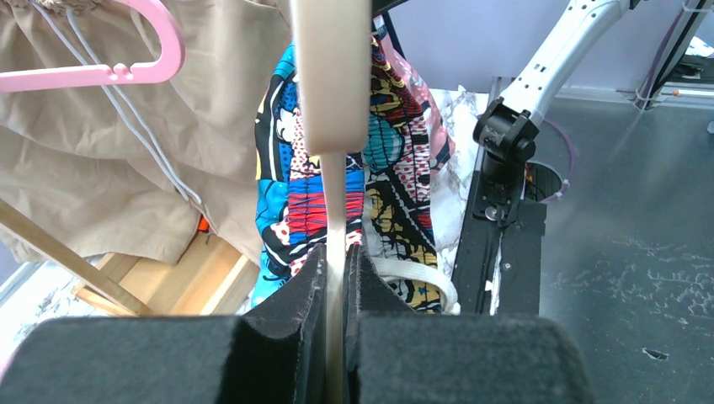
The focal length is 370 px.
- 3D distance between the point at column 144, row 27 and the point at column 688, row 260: 0.757 m
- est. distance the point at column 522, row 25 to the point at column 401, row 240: 0.698 m
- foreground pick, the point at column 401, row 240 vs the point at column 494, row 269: The point at column 401, row 240
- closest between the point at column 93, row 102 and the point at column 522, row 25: The point at column 93, row 102
